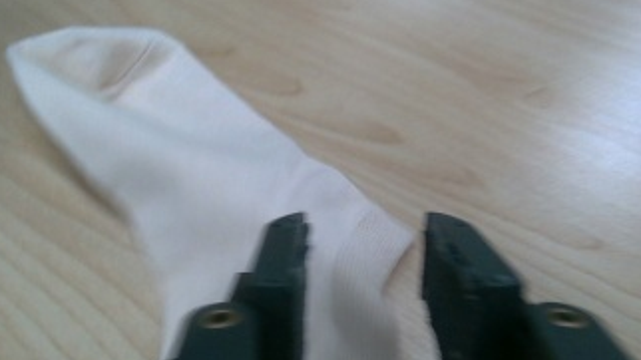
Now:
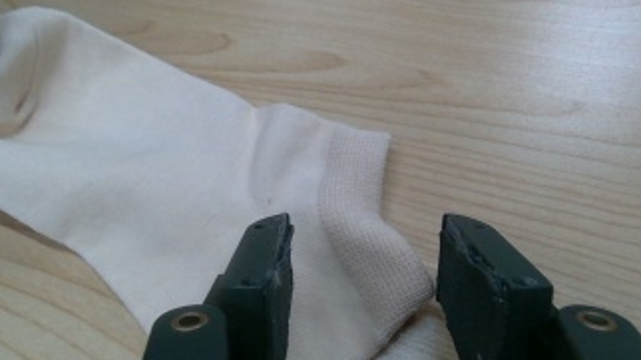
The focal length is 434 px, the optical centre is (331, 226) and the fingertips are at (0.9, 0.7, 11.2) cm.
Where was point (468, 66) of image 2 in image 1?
[510, 176]
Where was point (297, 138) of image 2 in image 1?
[337, 197]
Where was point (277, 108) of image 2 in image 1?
[327, 169]
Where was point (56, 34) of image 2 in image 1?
[159, 53]
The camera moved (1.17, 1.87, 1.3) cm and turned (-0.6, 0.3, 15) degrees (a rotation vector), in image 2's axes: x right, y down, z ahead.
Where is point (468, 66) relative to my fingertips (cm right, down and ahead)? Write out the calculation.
In image 1: (510, 176)
Lens distortion: small
With the camera's turn undone = (510, 176) rotated by (0.6, -0.3, -15) degrees = (488, 127)
Disparity in y = 127 − 66 = 61 px
Pixels from centre = 127 − 226 = -99 px
Depth = (focal length × move down − pixels from centre × move ahead) ÷ disparity = (434 × 1.87 − (-99) × 1.3) ÷ 61 = (811.58 − (-128.7)) ÷ 61 = 940.28 ÷ 61 = 15.4 cm
Right of the camera = (x − centre x) × depth ÷ focal length = (468 − 331) × 15.4 ÷ 434 = 4.9 cm
Down from the camera = (y − centre y) × depth ÷ focal length = (66 − 226) × 15.4 ÷ 434 = -5.7 cm
From the fingertips = (right, down, depth) − fingertips = (4.9, -5.7, 15.4) − (0.9, 0.7, 11.2) = (4.0, -6.4, 4.2) cm
Between the fingers? no
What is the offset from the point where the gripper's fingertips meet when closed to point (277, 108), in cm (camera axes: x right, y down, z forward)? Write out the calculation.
In image 1: (327, 169)
Lens distortion: small
With the camera's turn undone = (327, 169) rotated by (0.6, -0.3, -15) degrees = (310, 168)
Disparity in y = 168 − 108 = 60 px
Pixels from centre = 168 − 226 = -58 px
Depth = (focal length × move down − pixels from centre × move ahead) ÷ disparity = (434 × 1.87 − (-58) × 1.3) ÷ 60 = (811.58 − (-75.4)) ÷ 60 = 886.98 ÷ 60 = 14.8 cm
Right of the camera = (x − centre x) × depth ÷ focal length = (277 − 331) × 14.8 ÷ 434 = -1.8 cm
Down from the camera = (y − centre y) × depth ÷ focal length = (108 − 226) × 14.8 ÷ 434 = -4.0 cm
From the fingertips = (right, down, depth) − fingertips = (-1.8, -4.0, 14.8) − (0.9, 0.7, 11.2) = (-2.7, -4.7, 3.6) cm
Between the fingers? no
